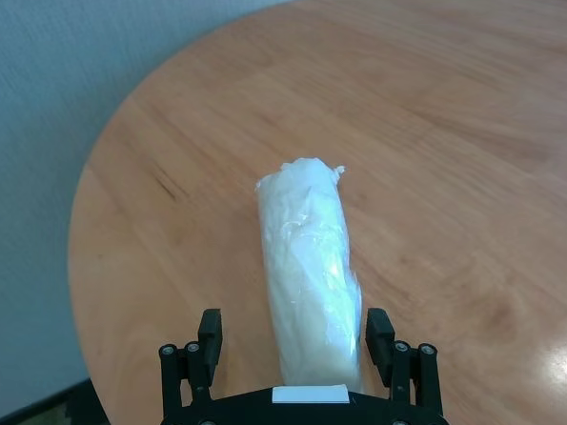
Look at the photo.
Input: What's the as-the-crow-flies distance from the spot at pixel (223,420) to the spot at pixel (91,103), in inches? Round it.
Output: 18 in
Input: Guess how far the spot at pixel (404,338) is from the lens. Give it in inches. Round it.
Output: 8 in
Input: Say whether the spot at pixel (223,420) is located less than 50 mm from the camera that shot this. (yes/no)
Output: no
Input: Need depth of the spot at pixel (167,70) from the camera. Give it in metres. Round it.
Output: 0.38 m
